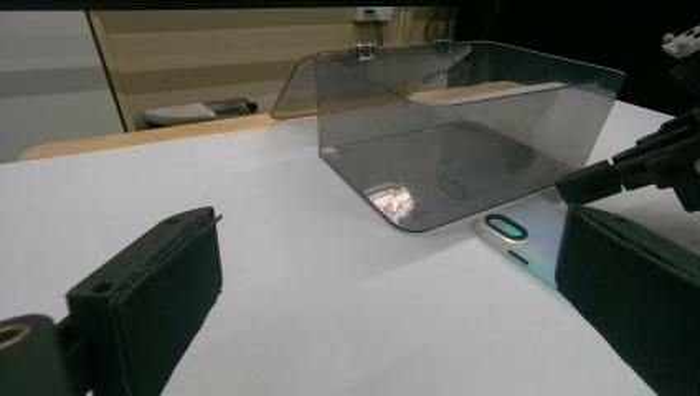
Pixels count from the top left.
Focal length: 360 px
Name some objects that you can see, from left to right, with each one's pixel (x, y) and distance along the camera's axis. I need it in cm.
transparent grey plastic box: [431, 136], 21.9 cm
white teal smartphone: [527, 230], 26.3 cm

